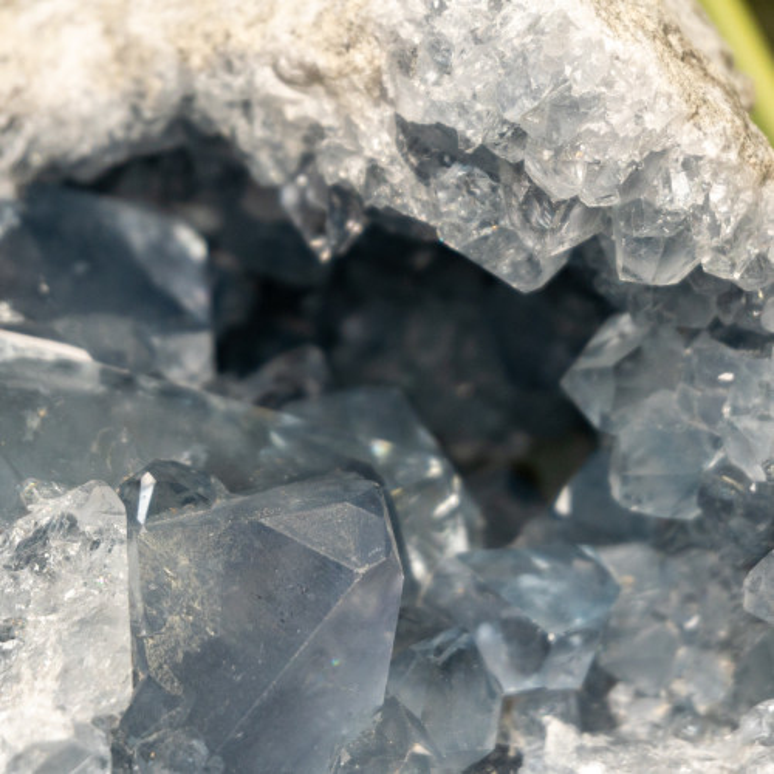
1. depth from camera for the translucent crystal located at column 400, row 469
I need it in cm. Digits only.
11.9
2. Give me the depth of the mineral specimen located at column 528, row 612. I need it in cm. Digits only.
11.2
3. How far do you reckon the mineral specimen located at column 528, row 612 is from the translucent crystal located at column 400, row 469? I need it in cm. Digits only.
1.6
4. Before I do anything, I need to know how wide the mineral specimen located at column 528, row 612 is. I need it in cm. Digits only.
1.4
